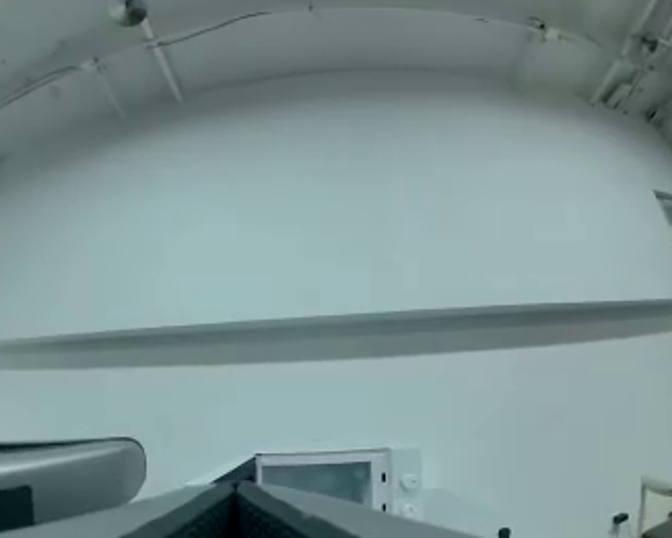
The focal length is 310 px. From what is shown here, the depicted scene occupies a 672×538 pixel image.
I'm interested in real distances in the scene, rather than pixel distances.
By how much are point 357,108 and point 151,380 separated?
5.768 ft

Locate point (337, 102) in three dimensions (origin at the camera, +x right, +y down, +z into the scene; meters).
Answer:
(0.041, -0.937, 1.755)

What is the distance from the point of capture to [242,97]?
5.739 ft

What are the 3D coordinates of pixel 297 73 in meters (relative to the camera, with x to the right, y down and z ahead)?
(-0.174, -1.227, 1.877)

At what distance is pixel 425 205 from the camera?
1465 mm

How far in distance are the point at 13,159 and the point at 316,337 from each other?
256.0 centimetres

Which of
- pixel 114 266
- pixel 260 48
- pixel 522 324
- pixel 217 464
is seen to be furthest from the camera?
pixel 260 48

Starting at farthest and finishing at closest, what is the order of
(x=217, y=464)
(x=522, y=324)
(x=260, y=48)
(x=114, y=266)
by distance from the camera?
(x=260, y=48) > (x=522, y=324) > (x=114, y=266) > (x=217, y=464)

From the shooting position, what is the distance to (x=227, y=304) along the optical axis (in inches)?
46.25

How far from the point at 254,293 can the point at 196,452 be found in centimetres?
70.5

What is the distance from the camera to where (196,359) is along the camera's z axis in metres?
1.20

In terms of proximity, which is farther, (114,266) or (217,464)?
(114,266)

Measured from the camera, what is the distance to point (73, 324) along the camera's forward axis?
106.2 cm

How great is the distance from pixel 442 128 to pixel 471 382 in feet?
4.18

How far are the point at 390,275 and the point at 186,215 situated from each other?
3.091 feet

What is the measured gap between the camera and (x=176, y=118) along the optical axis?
1.66m

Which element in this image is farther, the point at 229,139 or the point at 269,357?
the point at 229,139

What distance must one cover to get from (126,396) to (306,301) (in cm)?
91.1

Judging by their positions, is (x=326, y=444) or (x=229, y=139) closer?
(x=326, y=444)

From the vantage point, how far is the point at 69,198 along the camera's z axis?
1.38 m

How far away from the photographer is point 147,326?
3.602ft

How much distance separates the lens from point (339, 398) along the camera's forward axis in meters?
1.20

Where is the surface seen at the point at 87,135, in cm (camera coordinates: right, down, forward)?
(-153.5, -98.8, 161.2)
